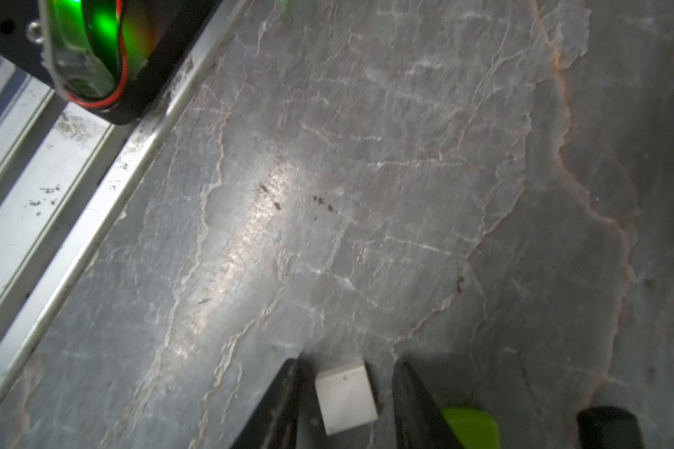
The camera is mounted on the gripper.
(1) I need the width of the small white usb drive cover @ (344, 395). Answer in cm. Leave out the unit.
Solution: 1.9
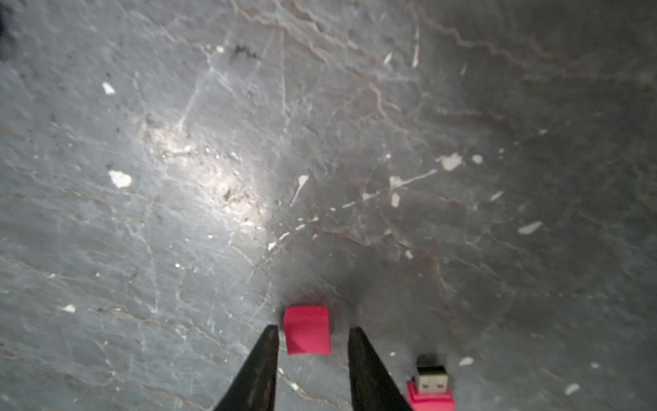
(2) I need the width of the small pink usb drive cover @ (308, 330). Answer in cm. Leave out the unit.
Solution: 1.9
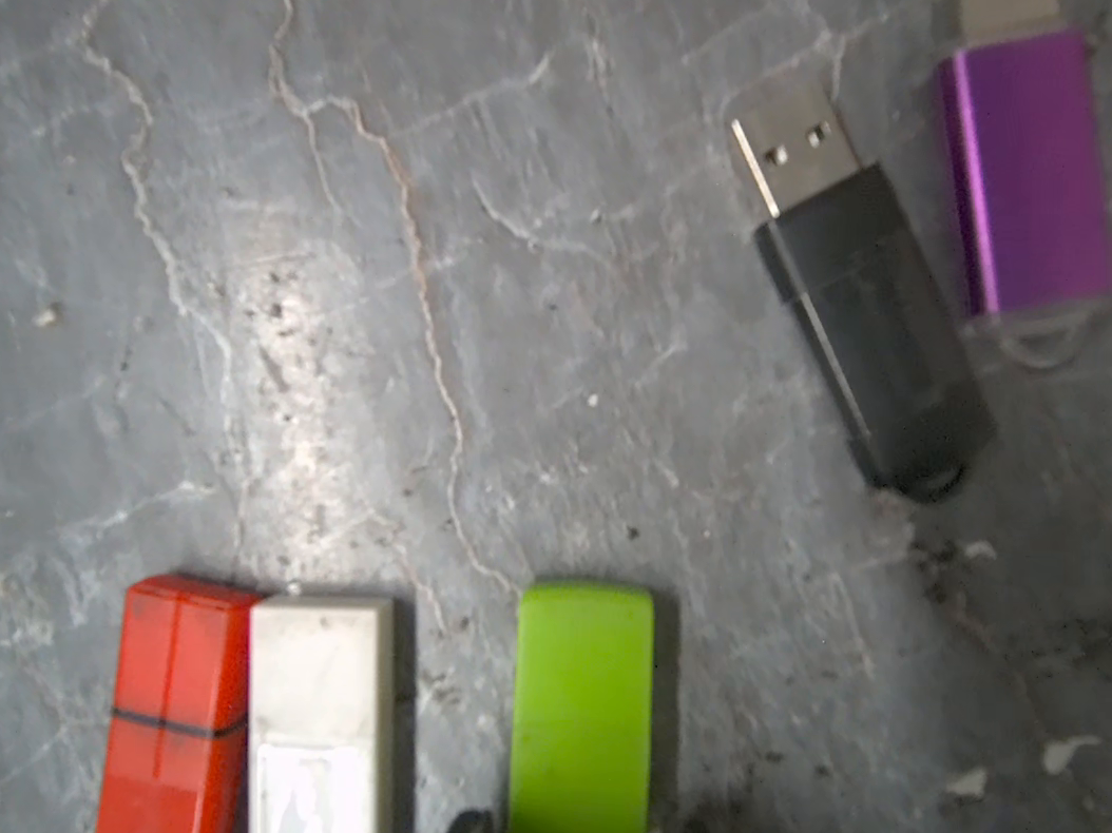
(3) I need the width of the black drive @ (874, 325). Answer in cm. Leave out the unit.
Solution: 1.7
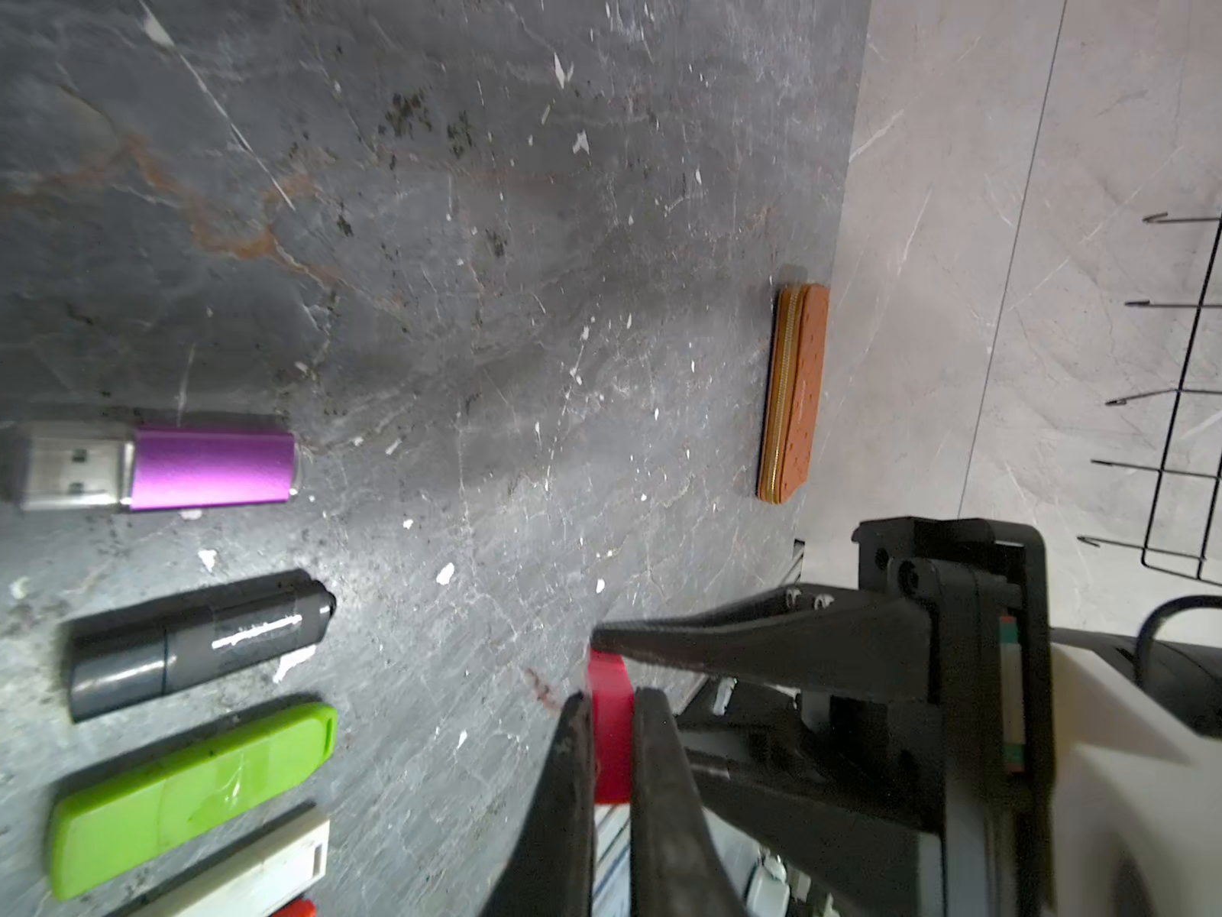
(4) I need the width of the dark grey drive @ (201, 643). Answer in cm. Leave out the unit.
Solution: 2.1
